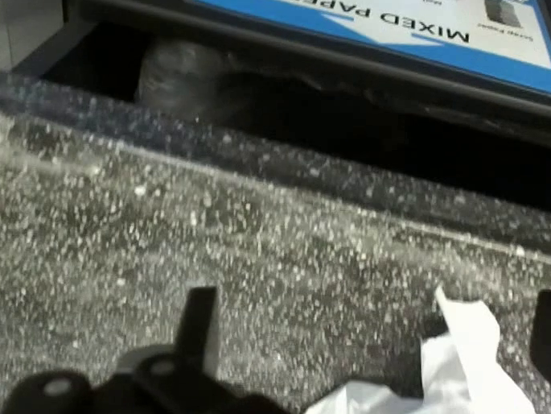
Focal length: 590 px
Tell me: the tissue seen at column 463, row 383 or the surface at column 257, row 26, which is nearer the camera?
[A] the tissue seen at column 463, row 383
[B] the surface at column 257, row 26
A
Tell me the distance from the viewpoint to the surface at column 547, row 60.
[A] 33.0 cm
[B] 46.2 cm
B
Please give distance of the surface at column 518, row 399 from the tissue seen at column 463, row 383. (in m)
0.023 m.
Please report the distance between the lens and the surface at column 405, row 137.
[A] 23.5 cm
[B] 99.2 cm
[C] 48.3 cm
C
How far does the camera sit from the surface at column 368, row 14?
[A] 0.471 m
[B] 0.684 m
A
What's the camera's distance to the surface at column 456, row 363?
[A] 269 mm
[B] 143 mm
A
